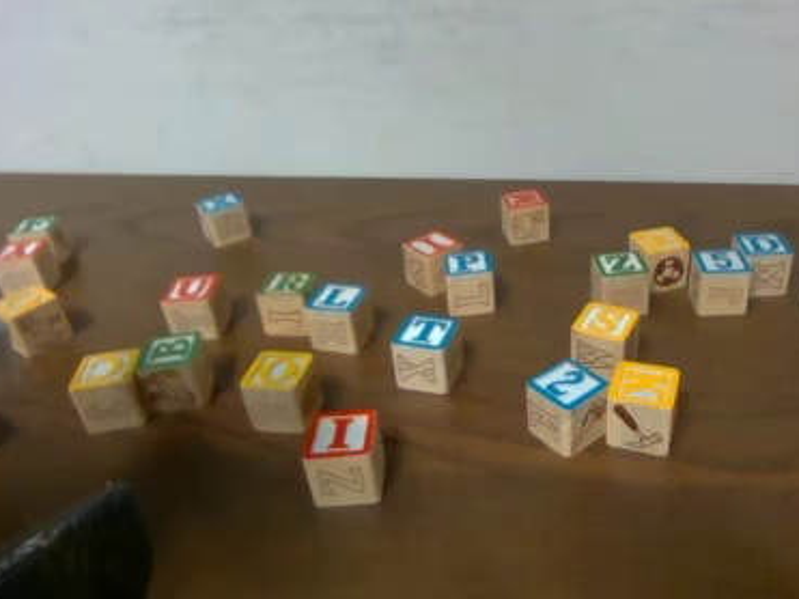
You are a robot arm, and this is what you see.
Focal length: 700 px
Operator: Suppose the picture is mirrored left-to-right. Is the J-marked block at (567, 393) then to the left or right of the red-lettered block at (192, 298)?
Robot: Left.
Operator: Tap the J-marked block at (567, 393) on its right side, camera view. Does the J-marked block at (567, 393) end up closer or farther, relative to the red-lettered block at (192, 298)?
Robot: Closer.
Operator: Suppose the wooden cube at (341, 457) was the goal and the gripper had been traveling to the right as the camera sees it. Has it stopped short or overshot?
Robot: Overshot.
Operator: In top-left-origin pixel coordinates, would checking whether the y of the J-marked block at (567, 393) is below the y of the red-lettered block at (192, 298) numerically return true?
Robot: No.
